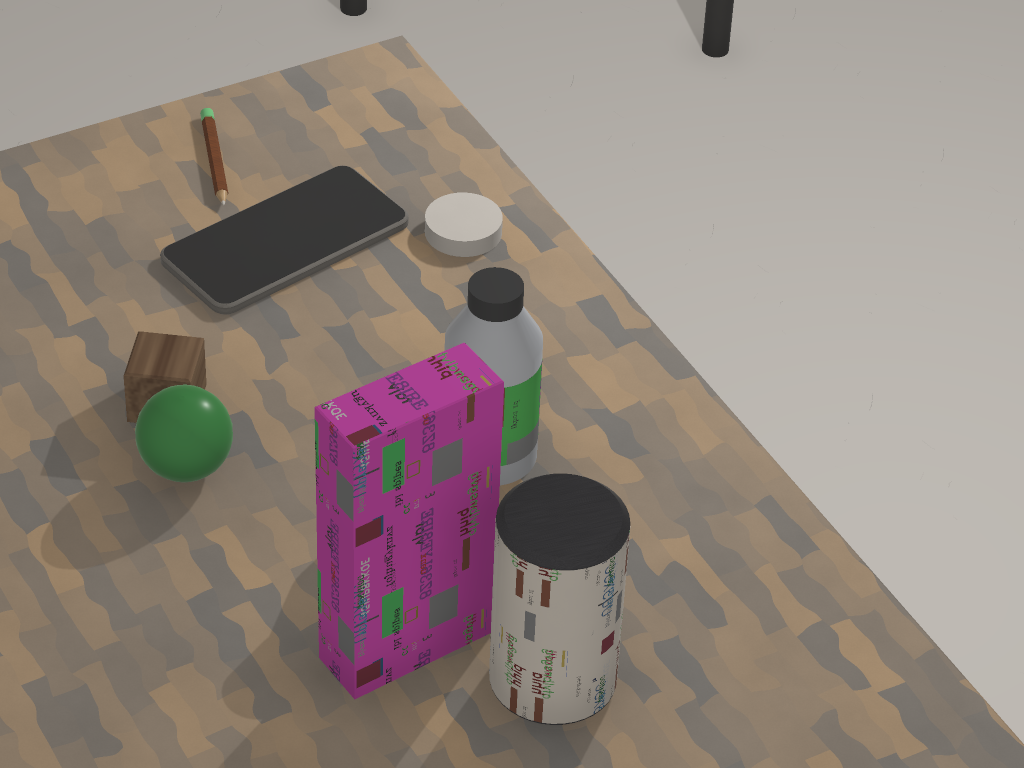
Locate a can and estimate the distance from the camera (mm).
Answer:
(558,597), 1369 mm

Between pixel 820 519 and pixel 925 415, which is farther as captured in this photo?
pixel 925 415

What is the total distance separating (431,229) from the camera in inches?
67.34

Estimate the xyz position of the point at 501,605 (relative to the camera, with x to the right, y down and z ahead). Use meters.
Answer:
(-0.005, 0.110, 1.398)

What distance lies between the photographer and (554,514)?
4.520 feet

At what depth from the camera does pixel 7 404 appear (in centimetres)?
160.1

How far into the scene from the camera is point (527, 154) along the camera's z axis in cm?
277.2

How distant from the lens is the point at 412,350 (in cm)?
164.7

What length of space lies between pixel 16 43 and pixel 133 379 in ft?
4.553

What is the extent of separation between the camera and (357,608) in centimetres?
140.1

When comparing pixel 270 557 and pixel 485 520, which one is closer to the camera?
pixel 485 520

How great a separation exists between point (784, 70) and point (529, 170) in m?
0.317

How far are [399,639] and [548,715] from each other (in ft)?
0.280

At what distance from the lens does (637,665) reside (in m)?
1.470

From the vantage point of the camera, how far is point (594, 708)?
143.5 centimetres

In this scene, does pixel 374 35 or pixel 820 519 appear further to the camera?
pixel 374 35

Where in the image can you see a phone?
(283, 239)

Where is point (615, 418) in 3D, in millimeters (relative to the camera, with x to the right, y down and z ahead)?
(59, 20, 1610)
